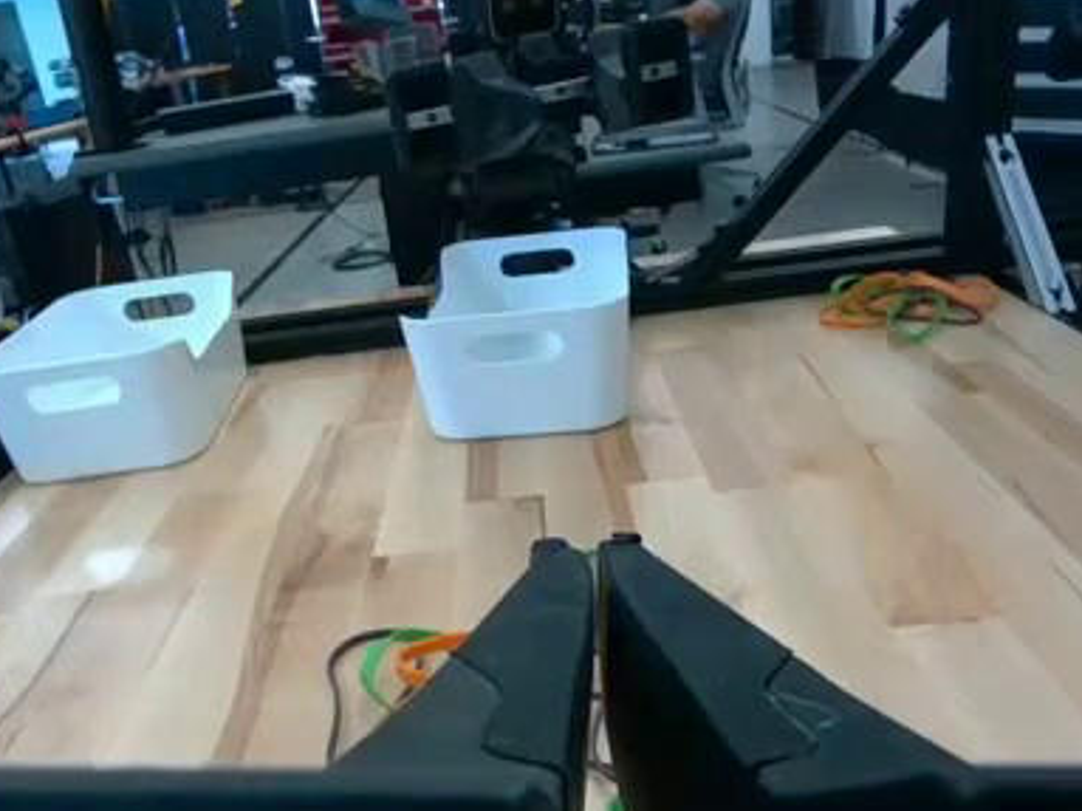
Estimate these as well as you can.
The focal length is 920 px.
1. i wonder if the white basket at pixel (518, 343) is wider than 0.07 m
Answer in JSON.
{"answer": true}
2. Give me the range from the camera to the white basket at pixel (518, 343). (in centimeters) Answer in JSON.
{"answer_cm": 53.4}
